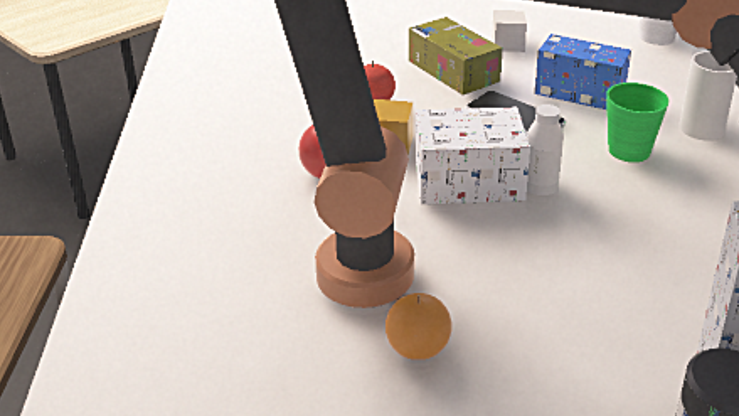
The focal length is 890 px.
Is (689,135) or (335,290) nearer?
(335,290)

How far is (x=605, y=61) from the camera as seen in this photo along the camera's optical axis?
127.0 cm

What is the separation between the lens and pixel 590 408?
0.85 metres

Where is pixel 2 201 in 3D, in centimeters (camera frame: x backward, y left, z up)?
(-238.7, 92.2, 2.4)

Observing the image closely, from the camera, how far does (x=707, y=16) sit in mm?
877

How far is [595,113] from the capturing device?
129.9cm

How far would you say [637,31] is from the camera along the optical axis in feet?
5.02

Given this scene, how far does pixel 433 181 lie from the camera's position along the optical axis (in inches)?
43.47

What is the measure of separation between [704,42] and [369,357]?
18.78 inches

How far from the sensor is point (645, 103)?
1200mm

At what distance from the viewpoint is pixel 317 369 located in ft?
2.99

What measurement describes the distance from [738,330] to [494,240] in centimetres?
35.4

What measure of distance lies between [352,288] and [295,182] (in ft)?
0.84

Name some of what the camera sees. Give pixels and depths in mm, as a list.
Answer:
- cube (509, 29): 1445 mm

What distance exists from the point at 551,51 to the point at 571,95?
7.5 centimetres

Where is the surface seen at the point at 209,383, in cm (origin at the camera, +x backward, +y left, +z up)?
(-90.2, 15.1, -16.7)
